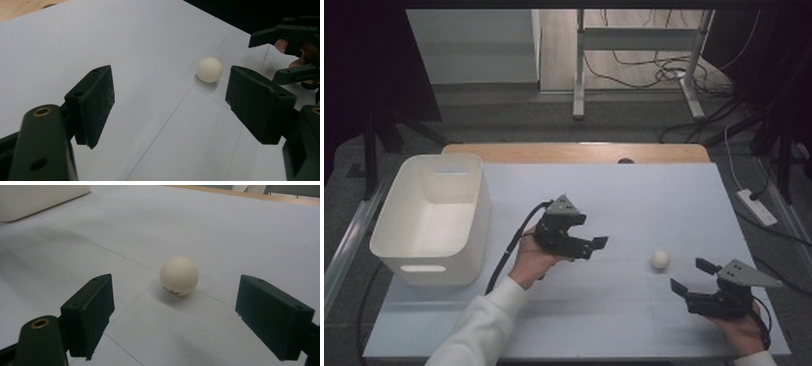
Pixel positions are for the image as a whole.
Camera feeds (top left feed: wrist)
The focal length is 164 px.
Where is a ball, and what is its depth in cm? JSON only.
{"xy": [209, 69], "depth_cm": 24.4}
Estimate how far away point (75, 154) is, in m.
0.169
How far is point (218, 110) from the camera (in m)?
0.243
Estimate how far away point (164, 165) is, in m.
0.181
